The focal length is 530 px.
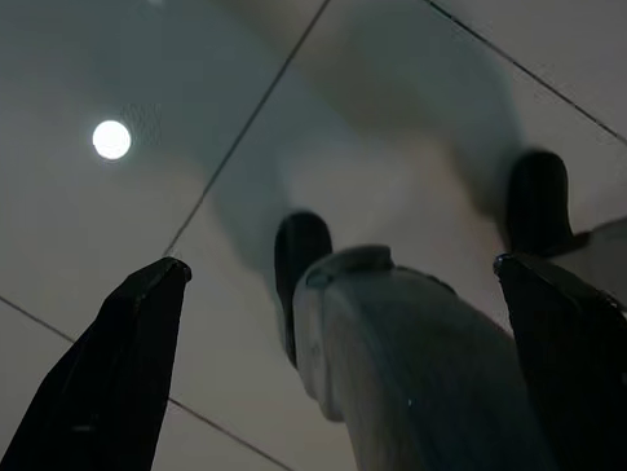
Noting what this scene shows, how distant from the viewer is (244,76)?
0.603 meters

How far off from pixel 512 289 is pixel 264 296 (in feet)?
1.832

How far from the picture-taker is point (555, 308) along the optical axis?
0.300ft

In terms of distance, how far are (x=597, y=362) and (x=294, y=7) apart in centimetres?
59.1

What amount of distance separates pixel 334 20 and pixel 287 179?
0.641 feet

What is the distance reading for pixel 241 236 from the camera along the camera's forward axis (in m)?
0.637

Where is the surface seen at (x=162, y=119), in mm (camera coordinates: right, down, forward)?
(-178, -137, 606)

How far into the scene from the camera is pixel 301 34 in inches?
23.63

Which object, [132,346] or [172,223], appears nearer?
[132,346]

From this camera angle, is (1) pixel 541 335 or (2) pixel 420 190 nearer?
(1) pixel 541 335

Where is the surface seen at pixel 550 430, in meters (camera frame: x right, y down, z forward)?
(0.039, 0.032, 0.089)

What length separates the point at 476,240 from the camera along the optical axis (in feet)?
2.175

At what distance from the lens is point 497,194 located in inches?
26.02

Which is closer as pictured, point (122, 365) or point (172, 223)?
point (122, 365)

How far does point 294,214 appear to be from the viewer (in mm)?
637

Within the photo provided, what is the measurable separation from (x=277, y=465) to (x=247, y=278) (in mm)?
255

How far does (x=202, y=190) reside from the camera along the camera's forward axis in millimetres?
623

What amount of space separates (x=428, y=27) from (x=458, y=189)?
7.84 inches

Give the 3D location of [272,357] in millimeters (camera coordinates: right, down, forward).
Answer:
(-51, 154, 668)

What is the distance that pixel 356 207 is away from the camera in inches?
25.22

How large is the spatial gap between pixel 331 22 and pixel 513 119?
0.828ft
